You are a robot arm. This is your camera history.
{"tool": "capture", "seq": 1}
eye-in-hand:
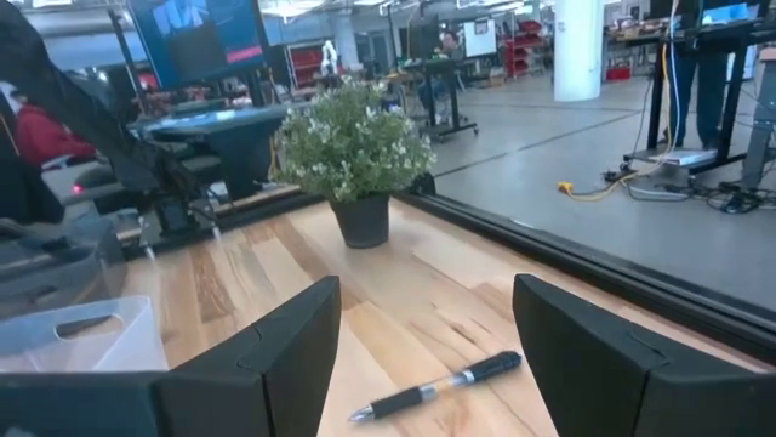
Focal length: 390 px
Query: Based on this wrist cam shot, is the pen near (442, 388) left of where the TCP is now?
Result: No.
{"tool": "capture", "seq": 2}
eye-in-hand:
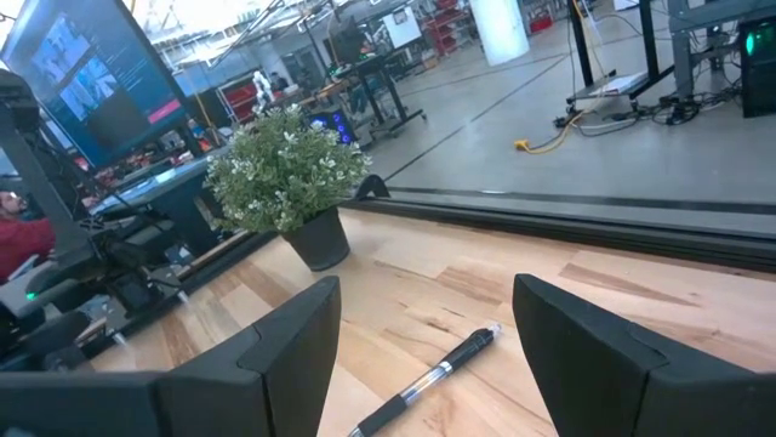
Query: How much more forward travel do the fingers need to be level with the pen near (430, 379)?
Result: 5.5 inches.
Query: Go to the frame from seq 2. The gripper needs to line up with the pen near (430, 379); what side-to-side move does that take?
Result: Right 0.8 inches.
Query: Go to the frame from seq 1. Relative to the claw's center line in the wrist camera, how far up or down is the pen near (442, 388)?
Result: Down 6.6 inches.
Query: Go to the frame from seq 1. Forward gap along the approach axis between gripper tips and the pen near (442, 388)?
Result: 5.5 inches.
